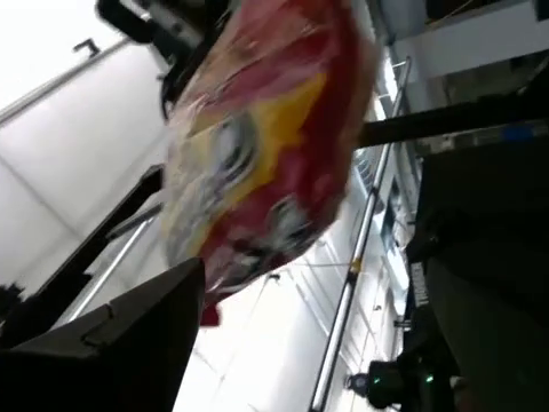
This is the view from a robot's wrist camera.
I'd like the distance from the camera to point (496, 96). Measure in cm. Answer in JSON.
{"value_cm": 54.5}

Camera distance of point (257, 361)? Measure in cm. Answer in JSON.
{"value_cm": 307.2}

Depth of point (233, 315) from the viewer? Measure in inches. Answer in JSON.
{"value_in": 114.5}

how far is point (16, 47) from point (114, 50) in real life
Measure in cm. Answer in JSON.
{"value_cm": 58.8}

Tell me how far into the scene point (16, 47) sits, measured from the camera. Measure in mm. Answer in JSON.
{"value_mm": 1797}

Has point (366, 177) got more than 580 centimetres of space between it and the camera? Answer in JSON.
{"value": false}

